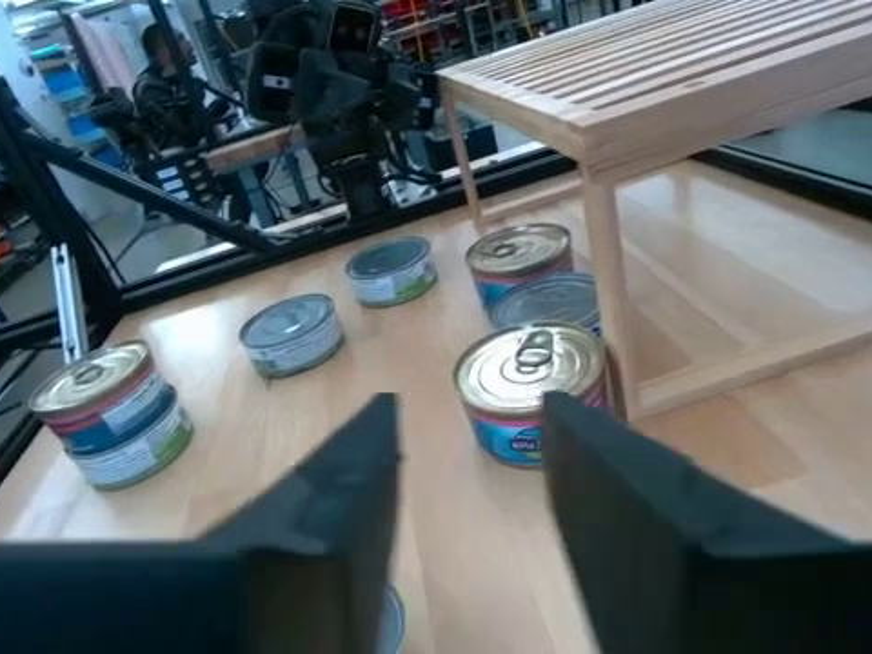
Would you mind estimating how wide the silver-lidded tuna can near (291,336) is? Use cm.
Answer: Approximately 7.6 centimetres.
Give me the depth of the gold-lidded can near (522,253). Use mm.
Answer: About 449 millimetres.
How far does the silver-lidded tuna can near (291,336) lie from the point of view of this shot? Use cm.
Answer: It's about 46.9 centimetres away.
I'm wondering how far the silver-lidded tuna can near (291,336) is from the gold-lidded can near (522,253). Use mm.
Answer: approx 193 millimetres
